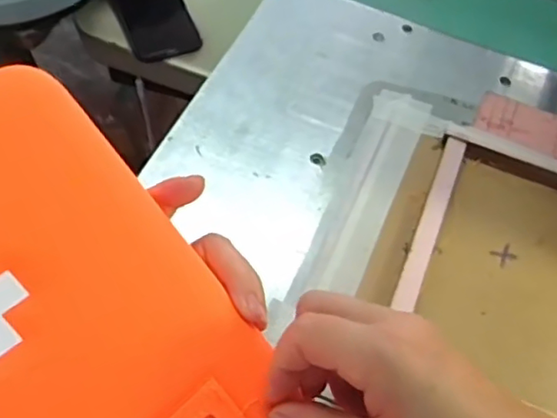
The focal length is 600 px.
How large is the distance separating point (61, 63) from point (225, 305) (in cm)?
72.8

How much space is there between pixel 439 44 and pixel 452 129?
0.114 metres

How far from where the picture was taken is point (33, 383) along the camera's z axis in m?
0.253

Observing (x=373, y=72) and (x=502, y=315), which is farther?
(x=373, y=72)

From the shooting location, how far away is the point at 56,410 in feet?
0.832

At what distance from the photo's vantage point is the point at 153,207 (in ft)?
0.970

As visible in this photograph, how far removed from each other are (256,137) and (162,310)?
208 millimetres

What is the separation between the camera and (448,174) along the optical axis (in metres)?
0.428

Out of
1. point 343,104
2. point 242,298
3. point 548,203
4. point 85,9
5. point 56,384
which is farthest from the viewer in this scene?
point 85,9

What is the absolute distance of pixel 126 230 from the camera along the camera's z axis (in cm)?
28.3

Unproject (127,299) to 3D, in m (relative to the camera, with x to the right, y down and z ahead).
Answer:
(-0.066, 0.040, 0.274)

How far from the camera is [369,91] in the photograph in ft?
1.576

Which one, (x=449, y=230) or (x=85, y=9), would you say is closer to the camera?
(x=449, y=230)

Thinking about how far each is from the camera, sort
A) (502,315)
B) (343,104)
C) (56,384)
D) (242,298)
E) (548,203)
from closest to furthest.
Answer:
(56,384) → (242,298) → (502,315) → (548,203) → (343,104)

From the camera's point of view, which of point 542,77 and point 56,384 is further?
point 542,77

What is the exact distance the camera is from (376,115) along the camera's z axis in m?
0.465

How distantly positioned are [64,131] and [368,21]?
330mm

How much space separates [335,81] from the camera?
0.488 m

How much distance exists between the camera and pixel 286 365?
0.266 metres

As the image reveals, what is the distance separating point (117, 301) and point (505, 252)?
0.263 meters

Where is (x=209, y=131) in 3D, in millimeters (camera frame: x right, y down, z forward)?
(-50, -57, 458)

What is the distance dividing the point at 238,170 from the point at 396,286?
14.3 cm

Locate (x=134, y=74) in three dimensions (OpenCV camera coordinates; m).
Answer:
(-0.153, -0.144, 0.678)
